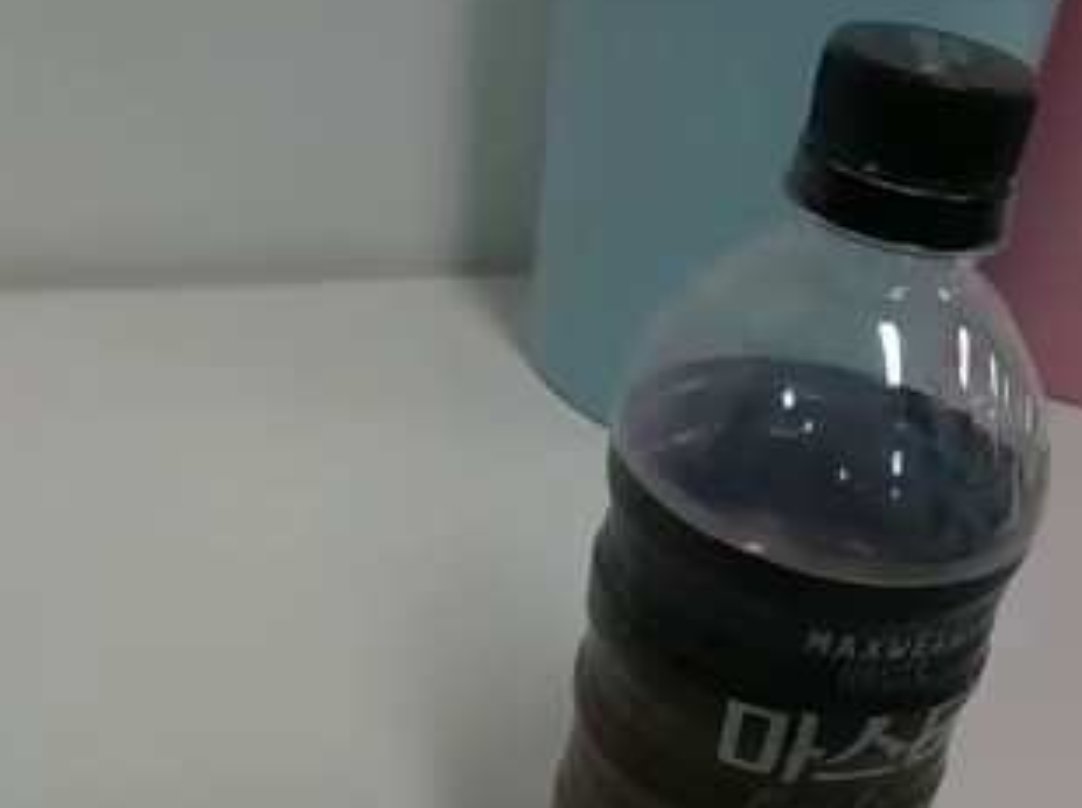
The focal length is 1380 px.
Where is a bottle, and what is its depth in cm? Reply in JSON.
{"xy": [817, 501], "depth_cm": 19.2}
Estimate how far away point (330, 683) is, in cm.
33.5
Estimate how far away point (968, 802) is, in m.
0.336
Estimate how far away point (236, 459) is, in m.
0.409
